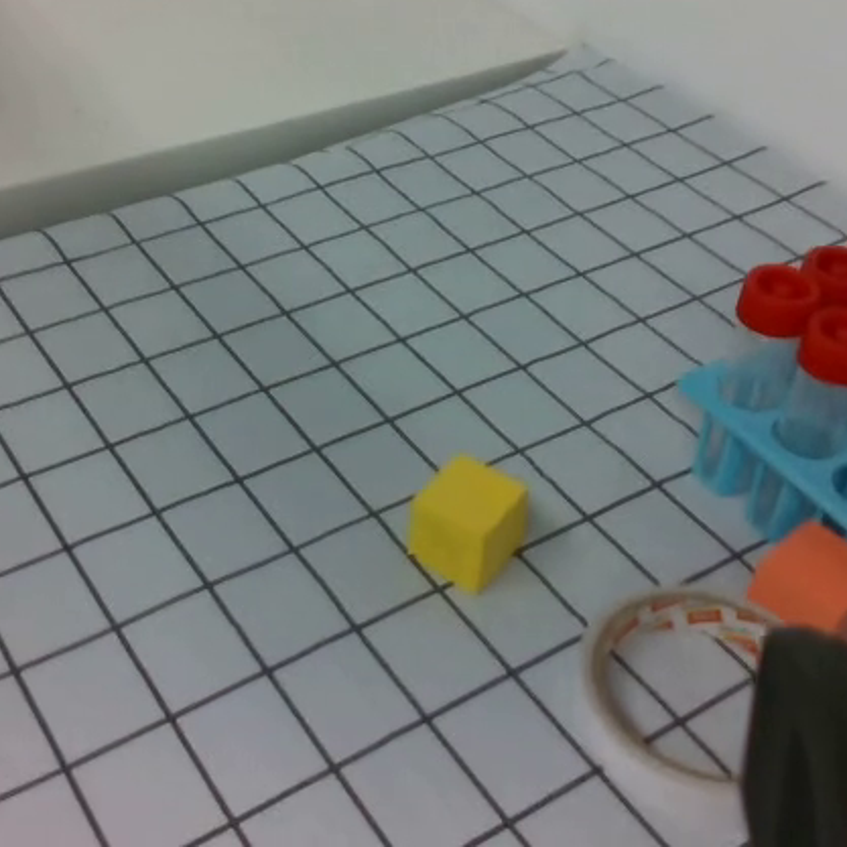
The yellow cube at (x=468, y=516) has a width of 4 cm.
Measured in 3D, the distance from the tape roll at (x=689, y=801) to the orange cube at (x=815, y=577) is 9 cm.
For the yellow cube at (x=468, y=516) versus the tape roll, closer to the camera is the tape roll.
Relative to the camera, the orange cube at (x=815, y=577) sits at a depth of 42 cm.
